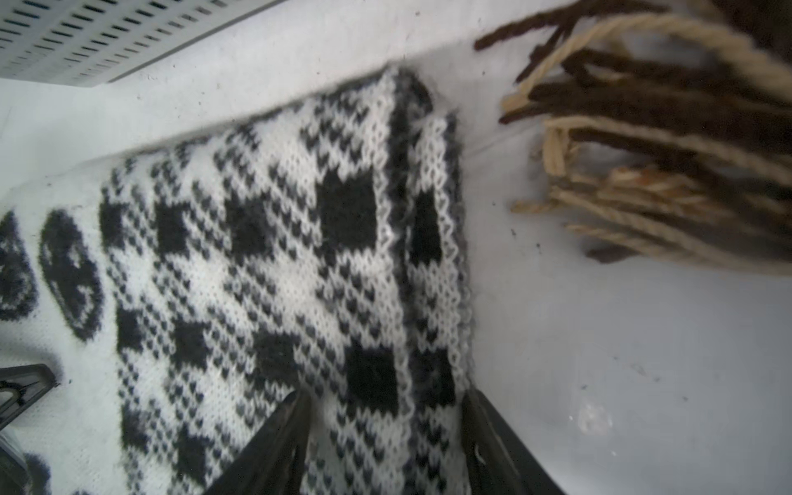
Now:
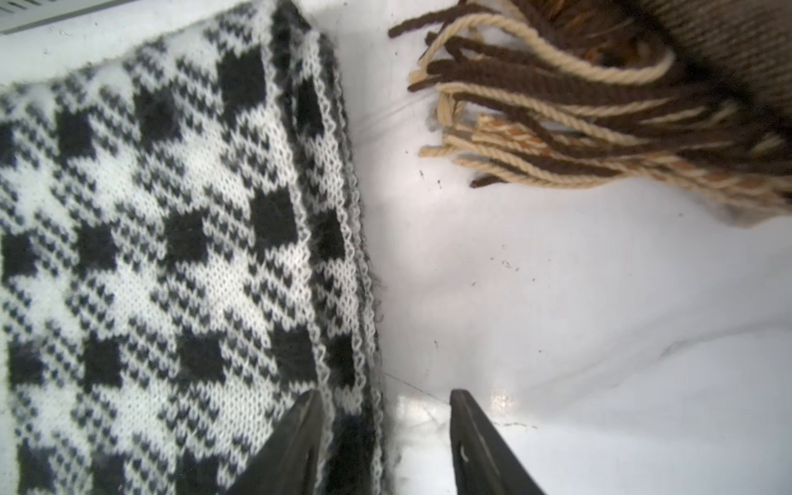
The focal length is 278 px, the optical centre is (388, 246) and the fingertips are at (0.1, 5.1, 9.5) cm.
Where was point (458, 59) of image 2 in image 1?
[582, 82]
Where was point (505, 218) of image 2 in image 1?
[637, 307]
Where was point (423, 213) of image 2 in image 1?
[514, 285]
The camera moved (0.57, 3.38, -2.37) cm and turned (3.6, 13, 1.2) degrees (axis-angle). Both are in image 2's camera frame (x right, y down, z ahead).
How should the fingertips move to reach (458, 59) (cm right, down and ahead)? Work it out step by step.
Match in image 1: (582, 82)
Lens distortion: small, but non-square pixels can throw off triangulation
Depth ≈ 11.6 cm
Right of the camera ≈ 3.0 cm
Down from the camera ≈ -7.3 cm
From the fingertips = (right, down, depth) − fingertips = (3.0, -7.3, 11.6) − (0.1, 5.1, 9.5) = (2.9, -12.4, 2.1) cm
Would the fingertips close on that exact spot? no
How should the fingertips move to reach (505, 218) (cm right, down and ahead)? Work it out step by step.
Match in image 1: (637, 307)
Lens distortion: small
With the camera's turn undone = (637, 307) rotated by (-3.6, -13, -1.2) degrees = (545, 311)
Parallax in y = 311 − 218 = 93 px
Pixels from centre = 311 − 246 = 65 px
Depth = (focal length × move down − pixels from centre × move ahead) / parallax = (278 × 3.38 − 65 × (-2.37)) / 93 = (939.64 − (-154.05)) / 93 = 1093.69 / 93 = 11.8 cm
Right of the camera = (x − centre x) × depth / focal length = (505 − 388) × 11.8 / 278 = 5.0 cm
Down from the camera = (y − centre y) × depth / focal length = (218 − 246) × 11.8 / 278 = -1.2 cm
From the fingertips = (right, down, depth) − fingertips = (5.0, -1.2, 11.8) − (0.1, 5.1, 9.5) = (4.9, -6.3, 2.3) cm
Would the fingertips close on that exact spot? no
